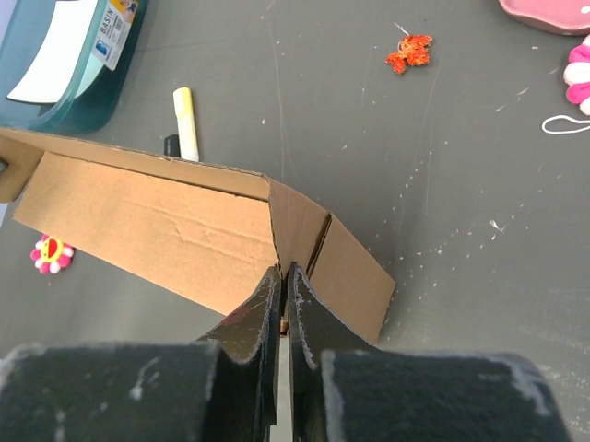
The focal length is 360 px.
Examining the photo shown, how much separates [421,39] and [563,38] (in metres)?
0.118

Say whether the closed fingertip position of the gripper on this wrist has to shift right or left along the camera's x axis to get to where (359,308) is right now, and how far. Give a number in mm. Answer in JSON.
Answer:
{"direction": "right", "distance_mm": 49}

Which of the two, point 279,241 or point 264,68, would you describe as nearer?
point 279,241

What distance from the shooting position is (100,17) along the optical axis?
50.4 cm

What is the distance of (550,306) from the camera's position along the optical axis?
271 mm

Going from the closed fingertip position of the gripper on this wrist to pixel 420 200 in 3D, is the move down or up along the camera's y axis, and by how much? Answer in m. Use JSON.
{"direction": "up", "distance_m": 0.042}

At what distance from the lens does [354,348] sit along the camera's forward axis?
0.074 meters

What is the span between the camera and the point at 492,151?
31.2cm

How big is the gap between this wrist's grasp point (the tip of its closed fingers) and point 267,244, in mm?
36

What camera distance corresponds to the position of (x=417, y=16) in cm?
37.2

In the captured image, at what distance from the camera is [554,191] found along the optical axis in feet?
0.937

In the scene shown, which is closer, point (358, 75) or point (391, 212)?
point (391, 212)

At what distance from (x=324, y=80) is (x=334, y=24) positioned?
0.073m

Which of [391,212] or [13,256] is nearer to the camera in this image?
[391,212]

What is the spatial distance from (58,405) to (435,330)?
12.38 inches

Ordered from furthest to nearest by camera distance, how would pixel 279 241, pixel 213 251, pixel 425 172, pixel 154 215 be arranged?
pixel 425 172 → pixel 154 215 → pixel 213 251 → pixel 279 241

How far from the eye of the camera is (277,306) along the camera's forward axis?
3.97 inches

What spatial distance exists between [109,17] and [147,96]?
12.0 cm

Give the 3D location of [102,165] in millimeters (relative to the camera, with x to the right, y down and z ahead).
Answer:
(-137, -42, 256)

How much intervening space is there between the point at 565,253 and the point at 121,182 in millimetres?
331

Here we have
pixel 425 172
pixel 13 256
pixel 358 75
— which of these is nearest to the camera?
pixel 425 172

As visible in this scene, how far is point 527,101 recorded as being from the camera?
308 millimetres

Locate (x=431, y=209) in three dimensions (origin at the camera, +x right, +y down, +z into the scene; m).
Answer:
(0.123, -0.013, 0.325)

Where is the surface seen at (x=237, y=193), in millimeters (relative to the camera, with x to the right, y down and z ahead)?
(-32, -17, 201)

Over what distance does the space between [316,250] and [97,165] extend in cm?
18.1

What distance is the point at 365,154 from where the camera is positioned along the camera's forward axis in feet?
1.195

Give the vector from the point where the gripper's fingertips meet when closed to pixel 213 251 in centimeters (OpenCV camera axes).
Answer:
(-4.0, -0.5, 4.6)
